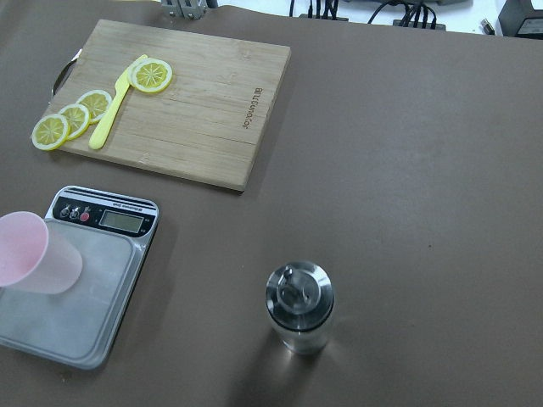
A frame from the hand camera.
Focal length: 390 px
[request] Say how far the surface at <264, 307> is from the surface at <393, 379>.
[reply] Best guess: 15.6 centimeters.
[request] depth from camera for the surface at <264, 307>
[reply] It's 45.3 centimeters away.
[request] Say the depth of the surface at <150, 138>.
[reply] About 54.3 centimeters from the camera.
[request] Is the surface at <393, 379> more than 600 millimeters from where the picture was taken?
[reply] No
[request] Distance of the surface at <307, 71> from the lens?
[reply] Maybe 58.1 centimeters.
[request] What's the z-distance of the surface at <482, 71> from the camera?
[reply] 55.0 centimeters from the camera.
